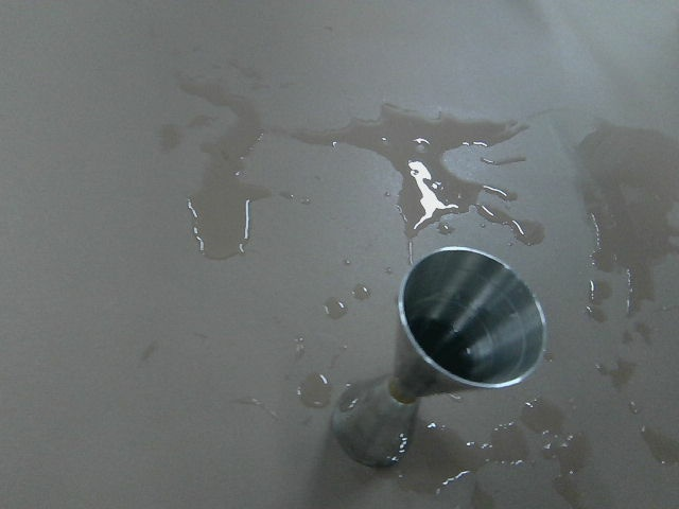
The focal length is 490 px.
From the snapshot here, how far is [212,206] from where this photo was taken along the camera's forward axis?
29.3cm

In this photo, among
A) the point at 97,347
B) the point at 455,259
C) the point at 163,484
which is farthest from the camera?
the point at 97,347

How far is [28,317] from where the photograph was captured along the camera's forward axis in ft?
0.769

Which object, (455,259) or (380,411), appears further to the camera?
(380,411)

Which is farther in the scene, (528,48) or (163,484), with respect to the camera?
(528,48)

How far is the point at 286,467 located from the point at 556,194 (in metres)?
0.272

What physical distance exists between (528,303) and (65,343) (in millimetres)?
205

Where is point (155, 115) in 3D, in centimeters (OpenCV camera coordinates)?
(-12.1, -9.3, 32.2)

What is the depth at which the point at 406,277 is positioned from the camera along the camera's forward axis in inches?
5.99

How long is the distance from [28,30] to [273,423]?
0.318m

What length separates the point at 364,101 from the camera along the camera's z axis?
0.375 meters

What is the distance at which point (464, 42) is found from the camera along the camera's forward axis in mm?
450

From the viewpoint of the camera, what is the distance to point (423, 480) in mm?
234

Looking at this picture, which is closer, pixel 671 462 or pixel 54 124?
pixel 671 462

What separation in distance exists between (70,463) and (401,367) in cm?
14.7

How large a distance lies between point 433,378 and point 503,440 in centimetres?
13.4

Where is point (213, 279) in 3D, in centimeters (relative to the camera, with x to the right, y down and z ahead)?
(-6.8, 1.2, 26.7)

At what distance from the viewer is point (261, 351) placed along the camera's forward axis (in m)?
0.251

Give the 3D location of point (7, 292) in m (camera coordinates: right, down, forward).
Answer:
(-0.161, 0.017, 0.239)

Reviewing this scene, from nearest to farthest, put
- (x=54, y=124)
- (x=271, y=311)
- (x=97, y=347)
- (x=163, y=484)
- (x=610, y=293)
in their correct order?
(x=163, y=484), (x=97, y=347), (x=271, y=311), (x=54, y=124), (x=610, y=293)

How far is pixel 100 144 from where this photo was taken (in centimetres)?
29.9

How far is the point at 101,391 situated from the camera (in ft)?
0.734

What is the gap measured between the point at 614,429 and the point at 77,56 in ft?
1.339
